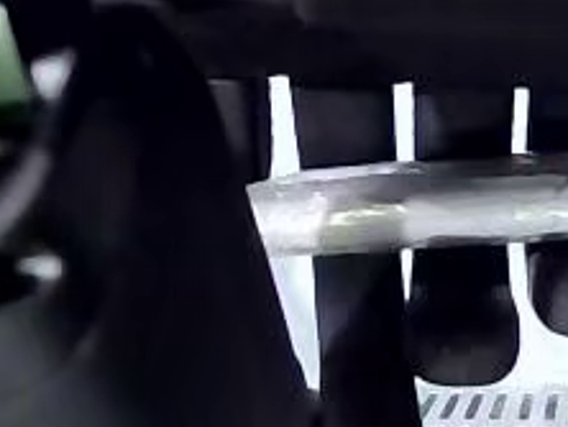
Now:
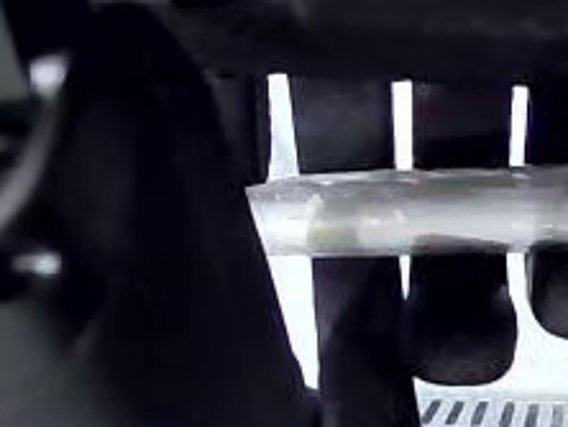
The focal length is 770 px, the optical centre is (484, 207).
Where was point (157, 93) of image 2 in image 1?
on the gripper
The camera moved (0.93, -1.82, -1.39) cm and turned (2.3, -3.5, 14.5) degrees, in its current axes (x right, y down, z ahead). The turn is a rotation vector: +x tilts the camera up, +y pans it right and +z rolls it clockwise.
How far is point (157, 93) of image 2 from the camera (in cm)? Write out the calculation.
Match in image 1: it moves with the camera, so can't triangulate
Estimated depth ≈ 5.2 cm
